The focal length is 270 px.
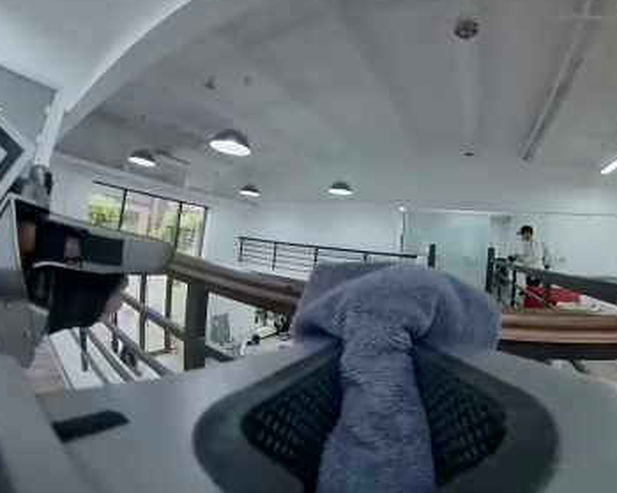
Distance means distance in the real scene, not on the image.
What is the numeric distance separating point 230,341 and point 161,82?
7864 millimetres

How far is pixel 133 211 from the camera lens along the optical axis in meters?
7.007

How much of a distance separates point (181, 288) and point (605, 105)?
10964mm

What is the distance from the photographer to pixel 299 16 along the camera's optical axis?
2672mm

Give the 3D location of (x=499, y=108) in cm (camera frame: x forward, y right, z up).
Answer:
(345.3, 324.2, 237.6)

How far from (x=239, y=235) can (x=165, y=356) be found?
4392 millimetres

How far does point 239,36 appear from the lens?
3.139 meters

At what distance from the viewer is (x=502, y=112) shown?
3.533 meters

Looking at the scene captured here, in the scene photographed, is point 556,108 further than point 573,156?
No

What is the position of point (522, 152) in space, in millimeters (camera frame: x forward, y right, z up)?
(4704, 4960, 2131)

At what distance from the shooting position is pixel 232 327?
9342mm

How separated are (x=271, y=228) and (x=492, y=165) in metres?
6.874

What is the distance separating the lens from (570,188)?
161.25 inches

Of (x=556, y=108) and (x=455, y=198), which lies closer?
(x=556, y=108)

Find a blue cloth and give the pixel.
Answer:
(384, 303)

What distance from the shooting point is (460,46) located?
2.467m

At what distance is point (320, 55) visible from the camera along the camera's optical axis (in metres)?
3.361

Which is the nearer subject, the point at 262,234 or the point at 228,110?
the point at 228,110
